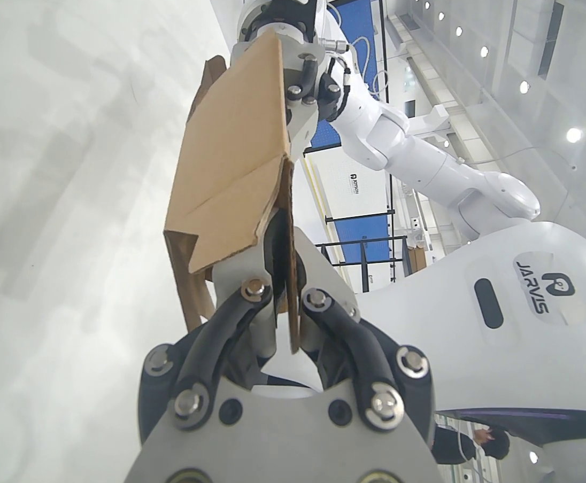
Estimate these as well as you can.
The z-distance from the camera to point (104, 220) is 9.8 in.
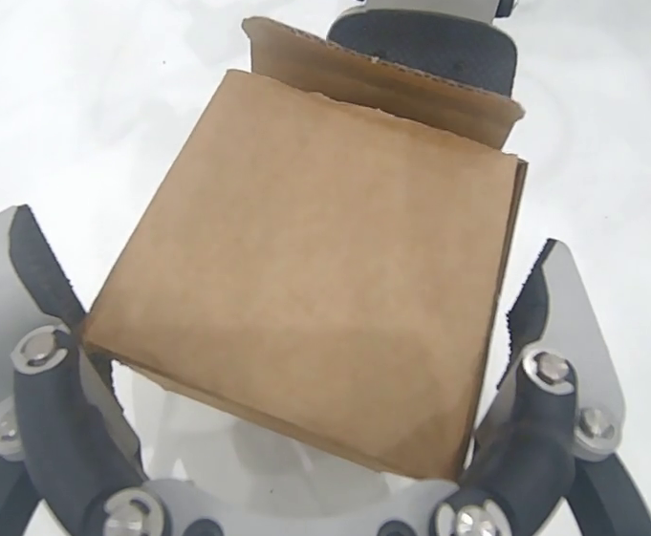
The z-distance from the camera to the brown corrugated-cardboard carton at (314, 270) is 3.9 in.
